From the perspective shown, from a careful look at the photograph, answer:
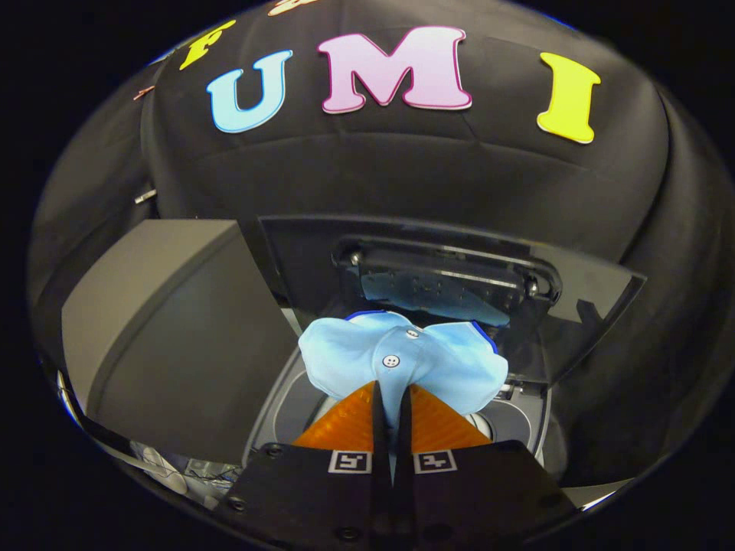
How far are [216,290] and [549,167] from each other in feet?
2.414

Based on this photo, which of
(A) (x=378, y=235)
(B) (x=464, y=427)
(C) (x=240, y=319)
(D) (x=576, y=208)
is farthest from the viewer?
(D) (x=576, y=208)

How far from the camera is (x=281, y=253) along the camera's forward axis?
0.932 ft

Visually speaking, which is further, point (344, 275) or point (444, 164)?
point (444, 164)

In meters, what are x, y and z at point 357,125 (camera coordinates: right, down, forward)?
(-0.040, -0.444, 0.520)

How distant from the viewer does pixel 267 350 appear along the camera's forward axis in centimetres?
32.4

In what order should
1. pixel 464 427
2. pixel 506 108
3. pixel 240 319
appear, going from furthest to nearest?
pixel 506 108 > pixel 240 319 > pixel 464 427

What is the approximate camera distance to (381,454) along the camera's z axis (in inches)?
2.59

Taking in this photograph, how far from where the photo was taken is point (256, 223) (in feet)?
2.843

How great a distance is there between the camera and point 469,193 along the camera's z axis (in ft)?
1.897

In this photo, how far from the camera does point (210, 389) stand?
221 mm

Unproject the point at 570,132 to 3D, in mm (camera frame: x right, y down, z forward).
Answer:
(479, -417, 334)

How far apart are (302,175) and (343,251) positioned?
55.7cm

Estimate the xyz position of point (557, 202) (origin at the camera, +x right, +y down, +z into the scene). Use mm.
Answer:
(510, -237, 493)

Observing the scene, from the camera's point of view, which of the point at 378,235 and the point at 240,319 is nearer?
the point at 378,235

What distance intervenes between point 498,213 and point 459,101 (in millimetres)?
366

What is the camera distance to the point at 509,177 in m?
0.503

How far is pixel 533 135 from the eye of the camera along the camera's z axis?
391mm

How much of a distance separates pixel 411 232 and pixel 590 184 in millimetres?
635

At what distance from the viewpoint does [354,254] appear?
0.805 ft

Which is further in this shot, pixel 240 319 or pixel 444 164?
pixel 444 164

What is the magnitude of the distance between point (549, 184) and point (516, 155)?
0.426ft

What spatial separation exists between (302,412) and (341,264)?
26.6 cm
